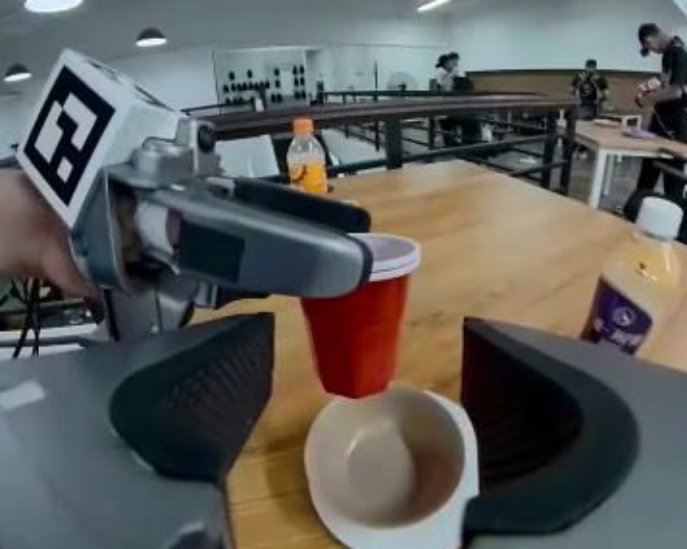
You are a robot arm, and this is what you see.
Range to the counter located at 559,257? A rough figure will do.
47 centimeters
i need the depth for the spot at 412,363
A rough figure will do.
35 centimeters
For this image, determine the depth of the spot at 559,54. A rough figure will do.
352 centimeters
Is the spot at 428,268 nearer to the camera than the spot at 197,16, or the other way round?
the spot at 428,268
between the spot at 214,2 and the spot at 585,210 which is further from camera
the spot at 214,2
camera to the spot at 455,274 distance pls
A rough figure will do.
47 centimeters
